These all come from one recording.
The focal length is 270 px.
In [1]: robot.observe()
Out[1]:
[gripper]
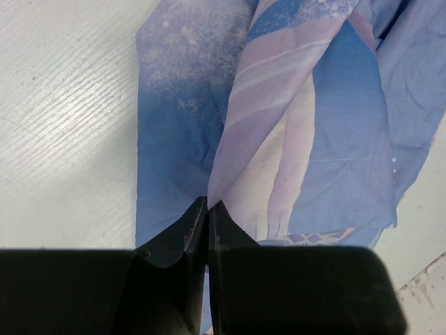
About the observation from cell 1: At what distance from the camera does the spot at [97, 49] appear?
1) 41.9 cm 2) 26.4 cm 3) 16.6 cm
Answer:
3) 16.6 cm
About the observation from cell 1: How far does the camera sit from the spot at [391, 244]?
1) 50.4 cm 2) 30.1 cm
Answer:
2) 30.1 cm
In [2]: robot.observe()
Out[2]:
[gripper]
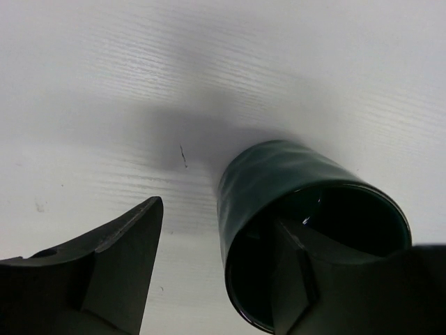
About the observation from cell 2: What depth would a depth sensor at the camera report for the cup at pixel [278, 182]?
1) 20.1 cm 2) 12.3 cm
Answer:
2) 12.3 cm
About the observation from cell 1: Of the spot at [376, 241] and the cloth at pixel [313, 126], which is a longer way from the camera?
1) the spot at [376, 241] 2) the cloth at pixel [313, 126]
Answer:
1) the spot at [376, 241]
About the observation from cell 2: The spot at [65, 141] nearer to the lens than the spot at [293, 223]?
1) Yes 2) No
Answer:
2) No
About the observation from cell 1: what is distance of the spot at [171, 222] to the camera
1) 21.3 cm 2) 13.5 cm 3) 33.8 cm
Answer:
1) 21.3 cm
